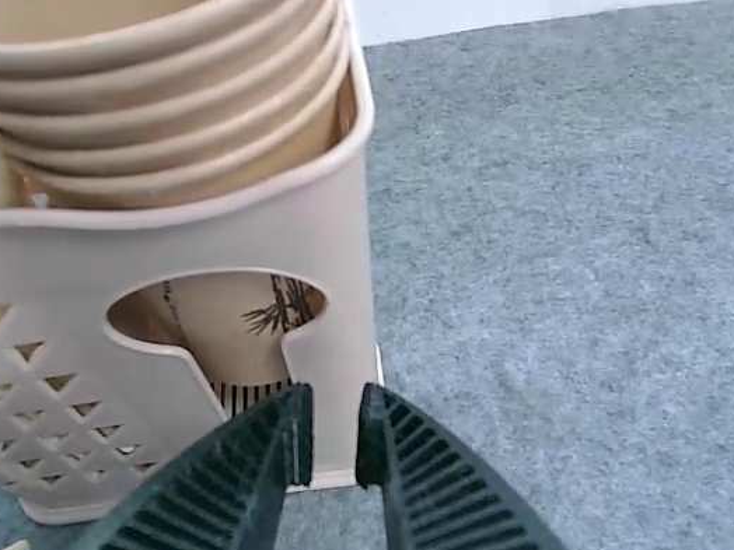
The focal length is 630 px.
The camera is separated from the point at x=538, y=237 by 32 centimetres.
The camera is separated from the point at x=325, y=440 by 21 centimetres.
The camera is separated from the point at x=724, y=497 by 22 centimetres.
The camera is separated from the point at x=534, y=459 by 24 centimetres.
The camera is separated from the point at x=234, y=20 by 9 centimetres.
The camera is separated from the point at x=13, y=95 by 10 centimetres.
